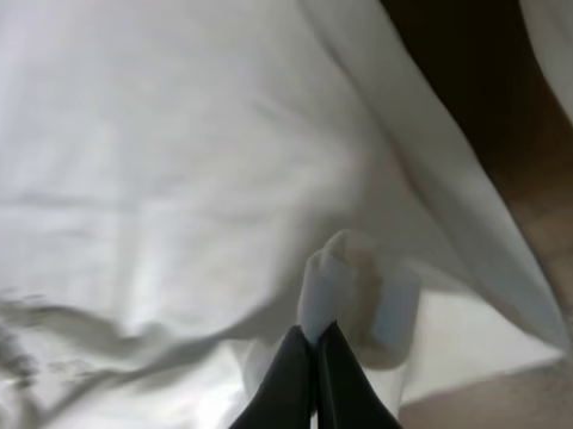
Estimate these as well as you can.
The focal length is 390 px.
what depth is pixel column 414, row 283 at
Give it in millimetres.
136 millimetres

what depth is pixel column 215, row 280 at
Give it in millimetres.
183 millimetres

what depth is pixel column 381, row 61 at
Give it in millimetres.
123 millimetres

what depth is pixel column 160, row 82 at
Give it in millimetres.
169 millimetres

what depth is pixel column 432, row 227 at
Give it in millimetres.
129 millimetres

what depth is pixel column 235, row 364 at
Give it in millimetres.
183 millimetres

